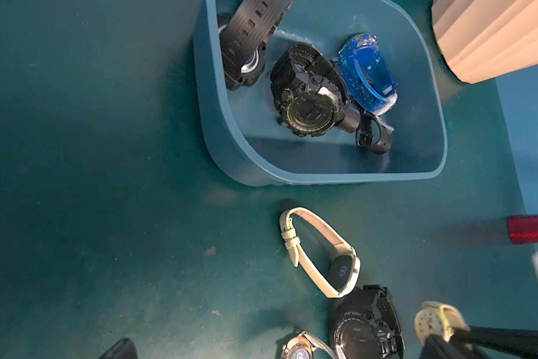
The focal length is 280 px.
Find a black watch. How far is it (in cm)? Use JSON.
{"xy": [364, 329], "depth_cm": 21.9}
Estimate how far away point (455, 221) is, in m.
0.39
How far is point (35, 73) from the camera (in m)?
0.16
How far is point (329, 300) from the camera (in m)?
0.25
